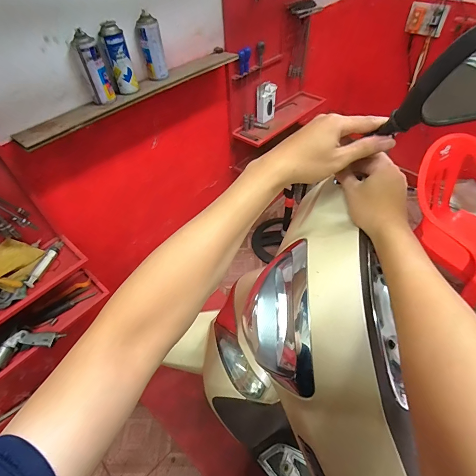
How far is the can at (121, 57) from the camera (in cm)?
89.6
